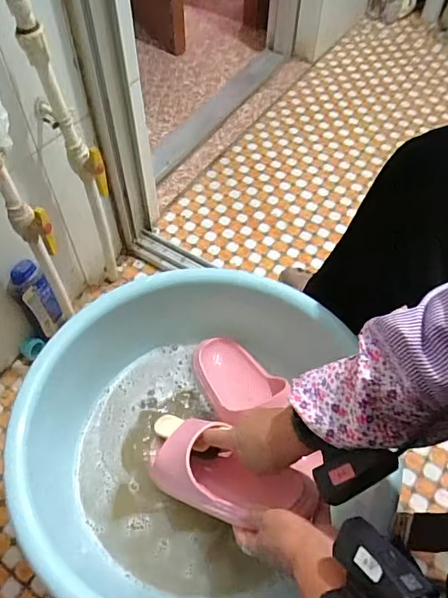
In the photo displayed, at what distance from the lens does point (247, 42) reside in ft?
4.711

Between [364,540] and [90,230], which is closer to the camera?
[364,540]

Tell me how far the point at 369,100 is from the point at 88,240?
85.1 centimetres

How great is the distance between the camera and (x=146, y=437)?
2.136ft

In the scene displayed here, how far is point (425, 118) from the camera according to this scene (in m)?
1.245

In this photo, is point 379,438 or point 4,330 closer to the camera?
point 379,438

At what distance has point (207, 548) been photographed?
0.565m

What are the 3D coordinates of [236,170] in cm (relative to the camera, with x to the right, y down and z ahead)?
(2.7, -32.1, 120.4)

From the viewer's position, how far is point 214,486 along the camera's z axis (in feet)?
1.866

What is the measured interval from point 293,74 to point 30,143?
88.7 centimetres

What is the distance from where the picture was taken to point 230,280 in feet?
2.137

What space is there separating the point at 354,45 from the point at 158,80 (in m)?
0.568

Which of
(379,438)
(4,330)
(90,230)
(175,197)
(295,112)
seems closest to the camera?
(379,438)

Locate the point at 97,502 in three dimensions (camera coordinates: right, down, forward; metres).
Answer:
(-0.166, 0.266, 0.595)

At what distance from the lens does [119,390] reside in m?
0.691

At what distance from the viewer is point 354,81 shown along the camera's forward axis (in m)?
1.341

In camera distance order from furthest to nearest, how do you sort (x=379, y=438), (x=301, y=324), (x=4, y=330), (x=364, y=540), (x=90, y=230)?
(x=90, y=230) > (x=4, y=330) > (x=301, y=324) > (x=379, y=438) > (x=364, y=540)

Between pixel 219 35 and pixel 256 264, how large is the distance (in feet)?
2.726

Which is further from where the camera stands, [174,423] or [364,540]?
[174,423]

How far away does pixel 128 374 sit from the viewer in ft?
2.311

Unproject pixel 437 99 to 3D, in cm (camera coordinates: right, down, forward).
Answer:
(55.4, -51.9, 128.6)

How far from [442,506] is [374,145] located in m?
0.854

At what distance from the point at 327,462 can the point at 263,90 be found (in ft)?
3.778
